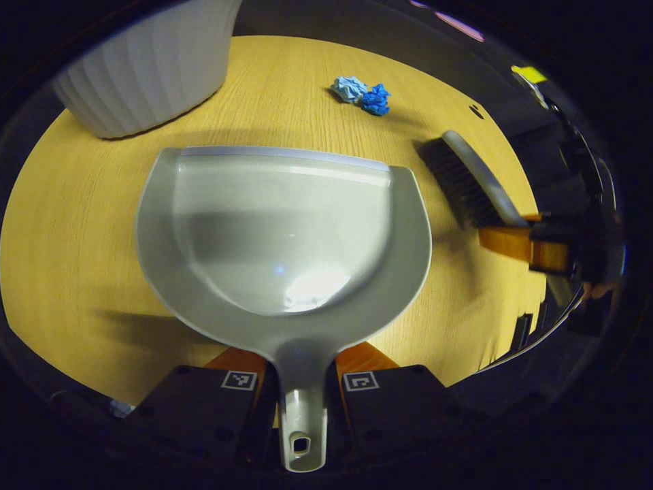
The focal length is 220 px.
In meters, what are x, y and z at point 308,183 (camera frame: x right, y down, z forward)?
(-0.013, -0.054, 0.162)

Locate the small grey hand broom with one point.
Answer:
(466, 180)

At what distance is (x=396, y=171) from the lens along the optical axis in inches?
6.96

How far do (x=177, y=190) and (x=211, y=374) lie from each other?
0.464ft

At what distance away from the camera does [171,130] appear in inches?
5.73

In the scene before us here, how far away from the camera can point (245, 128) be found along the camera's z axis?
171mm

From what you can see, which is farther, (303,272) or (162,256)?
(303,272)

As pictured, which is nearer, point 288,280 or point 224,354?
point 224,354

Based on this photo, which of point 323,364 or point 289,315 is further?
point 289,315

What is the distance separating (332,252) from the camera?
0.162 m

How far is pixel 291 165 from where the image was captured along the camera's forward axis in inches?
6.13

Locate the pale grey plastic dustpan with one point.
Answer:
(281, 232)

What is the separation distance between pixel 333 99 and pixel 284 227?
0.203 meters

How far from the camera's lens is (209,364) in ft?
0.259

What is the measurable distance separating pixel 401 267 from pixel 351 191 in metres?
0.078

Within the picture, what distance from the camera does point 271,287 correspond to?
0.144 m

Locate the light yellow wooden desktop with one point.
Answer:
[69,232]

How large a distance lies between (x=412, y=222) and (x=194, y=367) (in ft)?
0.575

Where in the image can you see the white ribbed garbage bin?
[147,65]

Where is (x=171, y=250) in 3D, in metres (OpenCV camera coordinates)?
(-0.101, 0.004, 0.116)

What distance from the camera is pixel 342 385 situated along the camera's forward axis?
0.221ft
